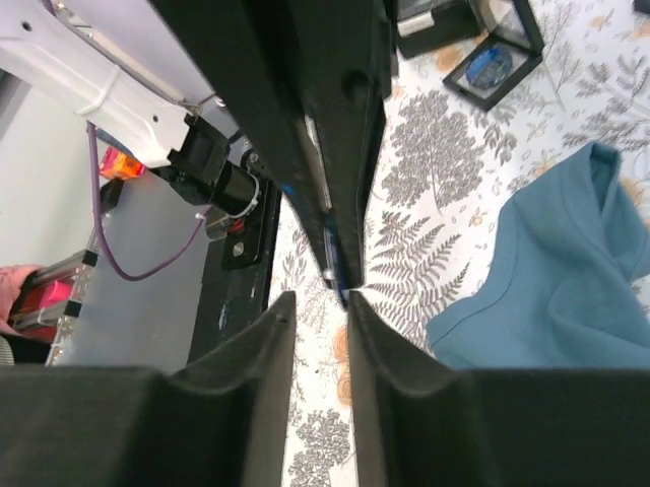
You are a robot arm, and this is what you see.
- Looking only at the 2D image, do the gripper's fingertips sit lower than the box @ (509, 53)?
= yes
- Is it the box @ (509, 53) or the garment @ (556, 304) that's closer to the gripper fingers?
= garment
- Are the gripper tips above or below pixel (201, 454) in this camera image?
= above
